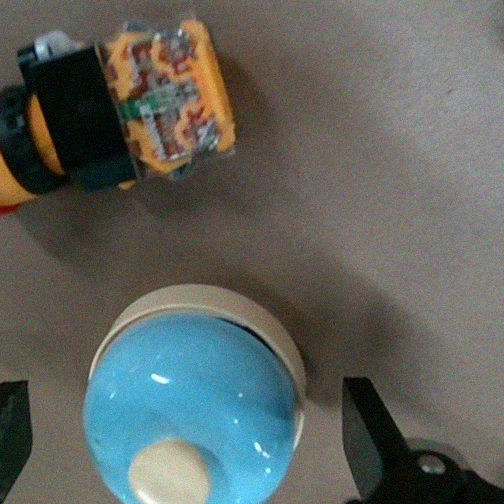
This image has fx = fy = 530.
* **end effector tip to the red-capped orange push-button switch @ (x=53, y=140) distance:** 8.9 centimeters
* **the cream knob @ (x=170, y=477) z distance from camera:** 12.5 centimeters
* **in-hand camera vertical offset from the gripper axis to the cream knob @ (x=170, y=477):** down: 0.3 centimeters
